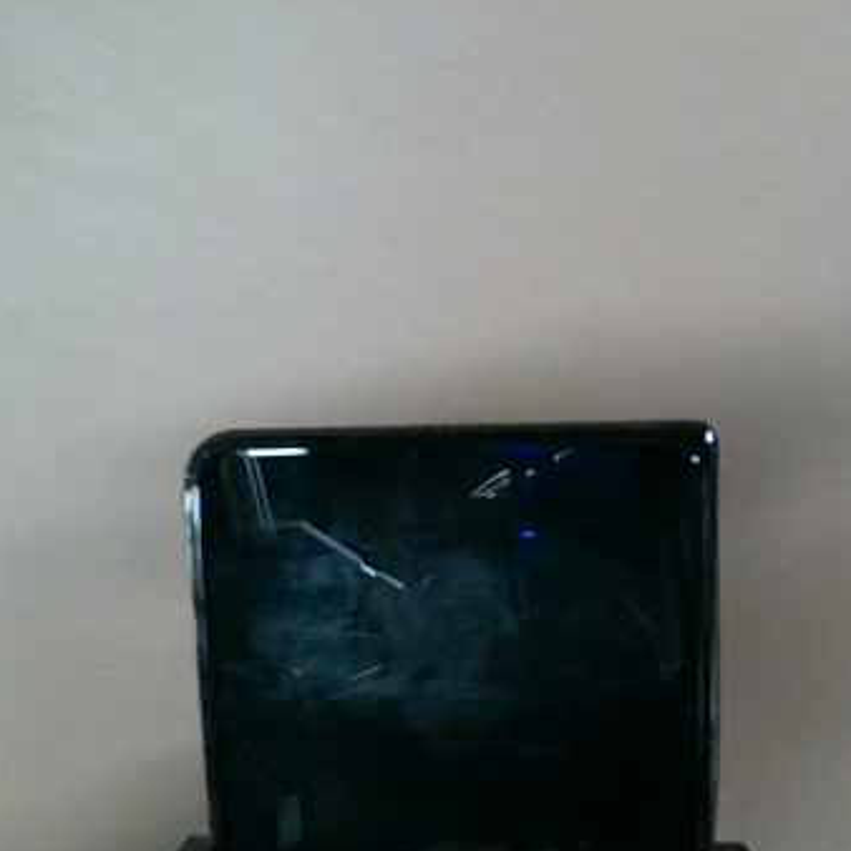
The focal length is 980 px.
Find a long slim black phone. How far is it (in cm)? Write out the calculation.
Position in the image: (459, 618)
Endpoints: (208, 766), (714, 760)
Apparent size = √((714 − 208)² + (766 − 760)²) = 506 px
True size ≈ 7.5 cm
Depth = focal length × true size / apparent size = 980 × 7.5 / 506 = 14.5 cm
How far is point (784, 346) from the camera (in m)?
0.214
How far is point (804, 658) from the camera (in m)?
0.229
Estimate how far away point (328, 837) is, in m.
0.146
